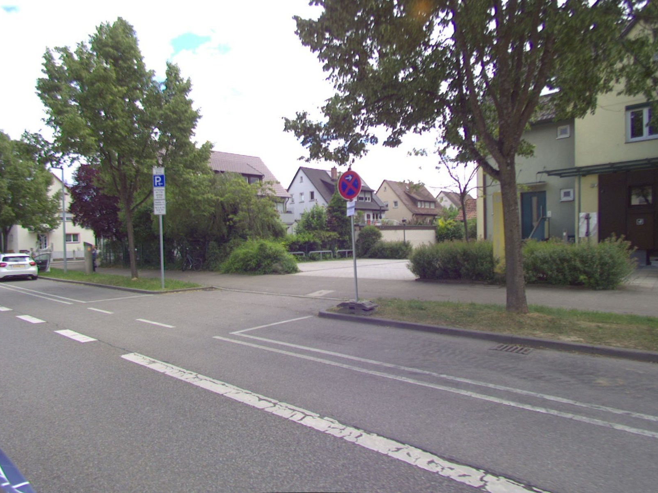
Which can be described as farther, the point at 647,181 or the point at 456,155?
the point at 647,181

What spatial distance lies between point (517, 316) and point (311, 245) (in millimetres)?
19148

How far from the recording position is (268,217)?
73.5 ft

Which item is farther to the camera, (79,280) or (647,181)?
(79,280)

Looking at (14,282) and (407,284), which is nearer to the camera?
(407,284)

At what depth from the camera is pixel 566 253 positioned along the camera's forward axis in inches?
419

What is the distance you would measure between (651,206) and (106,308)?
18268 millimetres

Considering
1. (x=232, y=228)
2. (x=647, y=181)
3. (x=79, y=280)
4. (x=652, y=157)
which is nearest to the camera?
(x=652, y=157)

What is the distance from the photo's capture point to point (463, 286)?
36.8ft

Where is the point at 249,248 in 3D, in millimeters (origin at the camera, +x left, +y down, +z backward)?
(3640, 87, -18523)

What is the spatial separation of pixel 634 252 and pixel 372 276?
752 centimetres

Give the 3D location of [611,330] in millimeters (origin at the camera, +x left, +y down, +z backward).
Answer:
(-4145, 1196, -6206)

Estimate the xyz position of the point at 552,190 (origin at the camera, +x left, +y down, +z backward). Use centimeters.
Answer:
(-991, -240, -1859)

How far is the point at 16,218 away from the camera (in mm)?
34553

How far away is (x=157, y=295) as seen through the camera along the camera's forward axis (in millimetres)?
13381

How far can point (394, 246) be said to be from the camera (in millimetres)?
26344

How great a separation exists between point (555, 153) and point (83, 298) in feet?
63.9

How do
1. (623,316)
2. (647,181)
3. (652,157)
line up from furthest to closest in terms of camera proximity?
(647,181), (652,157), (623,316)

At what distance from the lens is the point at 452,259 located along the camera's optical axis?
12.1 m

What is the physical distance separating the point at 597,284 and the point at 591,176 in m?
8.54

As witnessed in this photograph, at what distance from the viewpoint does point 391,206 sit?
67.0 meters

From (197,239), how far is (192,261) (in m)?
2.05

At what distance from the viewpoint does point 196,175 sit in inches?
766
